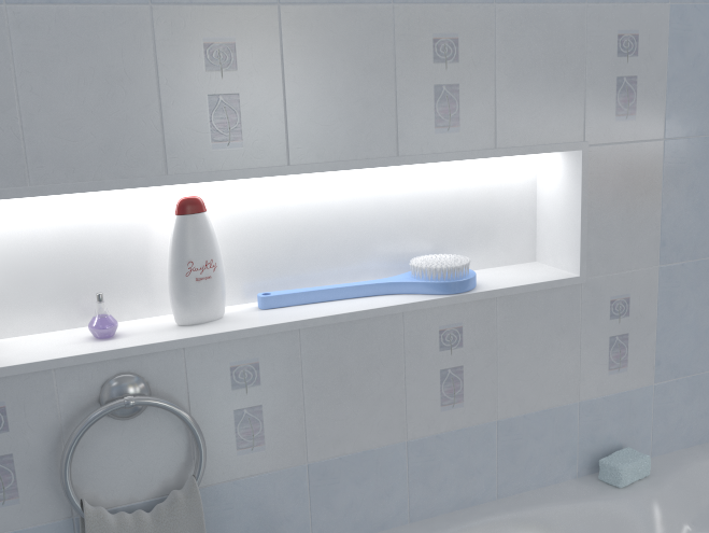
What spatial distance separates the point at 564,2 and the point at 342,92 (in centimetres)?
59

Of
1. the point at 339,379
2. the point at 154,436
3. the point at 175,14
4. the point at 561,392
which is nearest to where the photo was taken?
the point at 175,14

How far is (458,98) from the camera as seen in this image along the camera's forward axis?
2152mm

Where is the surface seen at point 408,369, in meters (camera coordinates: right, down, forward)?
(0.13, 0.24, 2.23)

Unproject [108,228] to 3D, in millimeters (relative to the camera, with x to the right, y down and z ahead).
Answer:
(-524, -79, 2094)

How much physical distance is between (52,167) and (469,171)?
40.6 inches

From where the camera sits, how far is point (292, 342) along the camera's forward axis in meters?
2.10

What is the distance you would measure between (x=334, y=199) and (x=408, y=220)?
206 millimetres

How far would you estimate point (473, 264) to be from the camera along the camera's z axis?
2474 millimetres

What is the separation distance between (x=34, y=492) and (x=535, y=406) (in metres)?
1.19

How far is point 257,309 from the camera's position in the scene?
2196mm

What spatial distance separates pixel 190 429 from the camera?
6.56 ft

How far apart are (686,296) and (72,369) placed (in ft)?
5.21

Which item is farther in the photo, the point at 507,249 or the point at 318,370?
the point at 507,249

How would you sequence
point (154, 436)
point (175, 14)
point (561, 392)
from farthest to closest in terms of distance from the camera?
point (561, 392), point (154, 436), point (175, 14)

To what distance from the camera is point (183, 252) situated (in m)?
2.05

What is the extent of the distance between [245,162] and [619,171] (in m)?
0.97

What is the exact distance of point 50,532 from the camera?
6.46ft

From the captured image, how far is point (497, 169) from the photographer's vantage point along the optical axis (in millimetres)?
2450

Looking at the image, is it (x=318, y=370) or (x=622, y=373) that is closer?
(x=318, y=370)

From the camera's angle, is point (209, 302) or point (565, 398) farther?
point (565, 398)

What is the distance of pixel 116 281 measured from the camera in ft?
6.96

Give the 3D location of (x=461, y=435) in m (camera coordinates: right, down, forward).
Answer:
(0.26, 0.42, 2.33)
